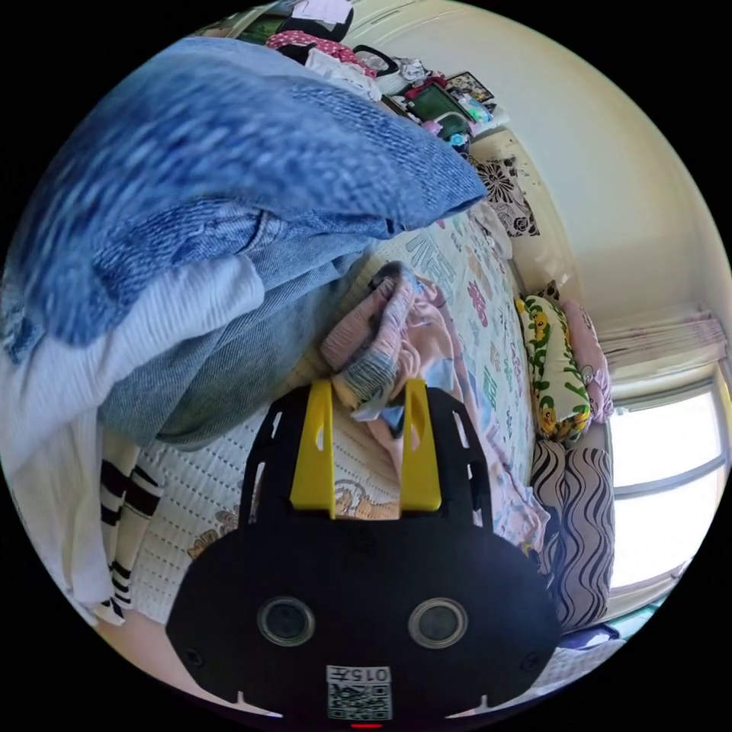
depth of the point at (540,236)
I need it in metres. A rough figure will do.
1.05 m
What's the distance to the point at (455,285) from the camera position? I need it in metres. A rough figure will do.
0.39 m
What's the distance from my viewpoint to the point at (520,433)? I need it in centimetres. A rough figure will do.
61 cm
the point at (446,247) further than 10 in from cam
Yes
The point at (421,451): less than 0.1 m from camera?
Yes
